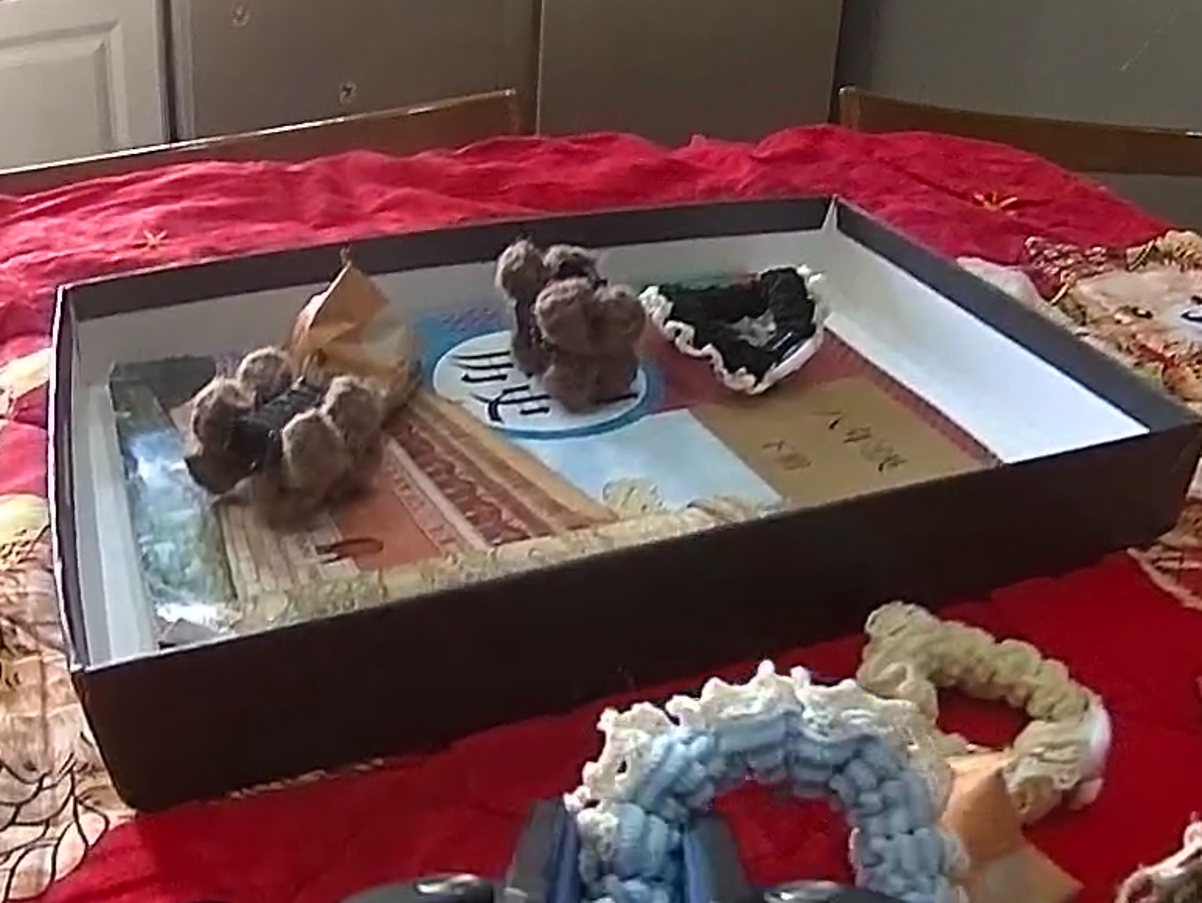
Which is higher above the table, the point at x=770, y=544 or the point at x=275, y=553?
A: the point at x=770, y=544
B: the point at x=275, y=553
A
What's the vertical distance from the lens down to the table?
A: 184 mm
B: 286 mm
A
